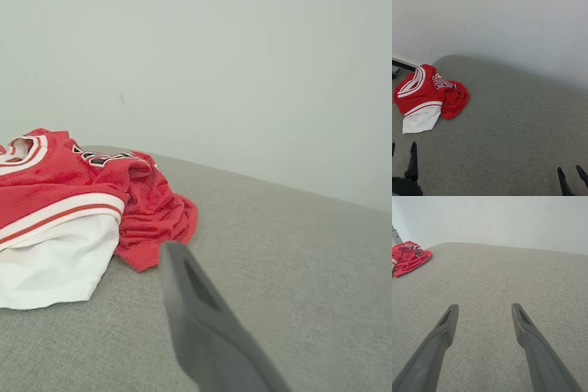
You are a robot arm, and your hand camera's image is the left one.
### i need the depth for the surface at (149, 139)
0.750 m

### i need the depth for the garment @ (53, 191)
0.319 m

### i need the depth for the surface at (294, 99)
0.697 m

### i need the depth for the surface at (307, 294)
0.345 m

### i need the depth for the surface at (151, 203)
0.378 m

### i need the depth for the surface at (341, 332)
0.315 m

